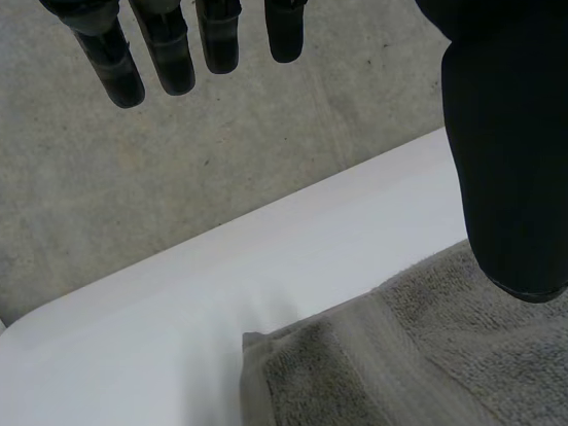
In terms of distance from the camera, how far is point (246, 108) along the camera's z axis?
0.63m

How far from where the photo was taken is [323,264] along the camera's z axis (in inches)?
15.70

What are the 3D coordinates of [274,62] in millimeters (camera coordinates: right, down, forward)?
(-15, -234, 623)

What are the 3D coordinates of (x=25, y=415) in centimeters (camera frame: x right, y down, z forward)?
(-21.9, 17.2, 35.0)

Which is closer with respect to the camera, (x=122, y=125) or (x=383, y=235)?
(x=383, y=235)

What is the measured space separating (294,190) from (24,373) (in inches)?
16.95

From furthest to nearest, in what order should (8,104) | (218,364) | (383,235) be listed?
1. (8,104)
2. (383,235)
3. (218,364)

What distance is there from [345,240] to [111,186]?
1.207ft

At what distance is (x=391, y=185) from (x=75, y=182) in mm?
446

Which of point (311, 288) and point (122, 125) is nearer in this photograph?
point (311, 288)

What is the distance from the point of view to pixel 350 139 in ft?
2.25

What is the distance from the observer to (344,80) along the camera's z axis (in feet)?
2.16

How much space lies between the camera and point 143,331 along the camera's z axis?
40.9 centimetres

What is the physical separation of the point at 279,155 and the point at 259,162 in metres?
0.03

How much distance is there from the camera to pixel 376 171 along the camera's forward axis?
0.62 meters

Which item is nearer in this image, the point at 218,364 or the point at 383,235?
the point at 218,364

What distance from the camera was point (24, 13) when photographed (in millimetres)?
528

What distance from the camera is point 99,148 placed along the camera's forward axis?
1.924 feet

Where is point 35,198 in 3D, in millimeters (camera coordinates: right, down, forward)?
(-351, -21, 580)

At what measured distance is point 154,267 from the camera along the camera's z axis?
583 mm

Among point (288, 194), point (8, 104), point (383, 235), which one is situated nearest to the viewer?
point (383, 235)

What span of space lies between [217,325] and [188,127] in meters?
0.35

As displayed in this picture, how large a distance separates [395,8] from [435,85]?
0.490ft
